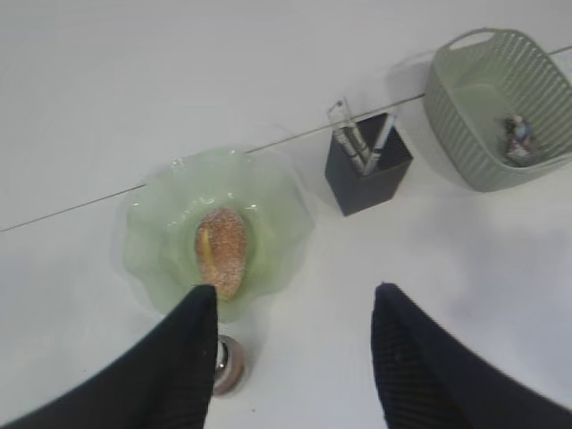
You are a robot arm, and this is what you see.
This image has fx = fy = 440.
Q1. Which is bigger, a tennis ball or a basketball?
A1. a basketball

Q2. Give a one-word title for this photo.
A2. Tabletop

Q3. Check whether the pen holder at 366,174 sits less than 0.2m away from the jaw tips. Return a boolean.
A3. False

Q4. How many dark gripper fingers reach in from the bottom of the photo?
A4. two

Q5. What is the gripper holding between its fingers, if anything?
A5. nothing

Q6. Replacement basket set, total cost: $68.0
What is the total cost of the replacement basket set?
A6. $68.0

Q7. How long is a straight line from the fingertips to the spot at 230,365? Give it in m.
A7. ~0.299m

